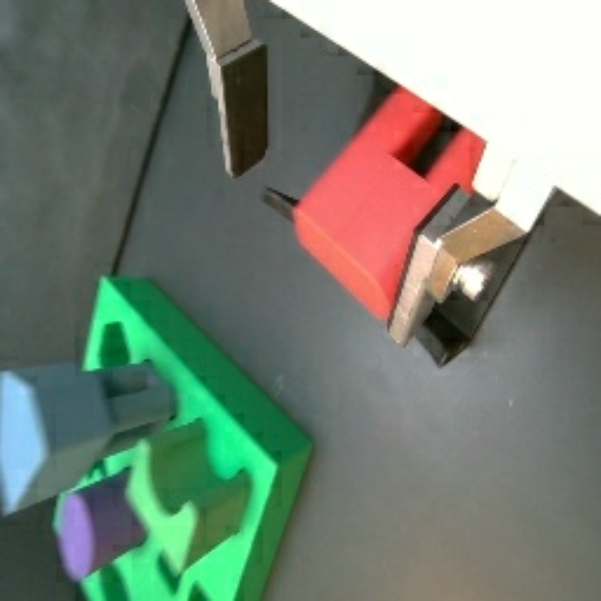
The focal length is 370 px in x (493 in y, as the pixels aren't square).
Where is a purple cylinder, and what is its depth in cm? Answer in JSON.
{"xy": [99, 524], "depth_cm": 27.7}
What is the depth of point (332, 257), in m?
0.187
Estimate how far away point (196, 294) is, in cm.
35.2
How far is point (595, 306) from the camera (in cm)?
19.0
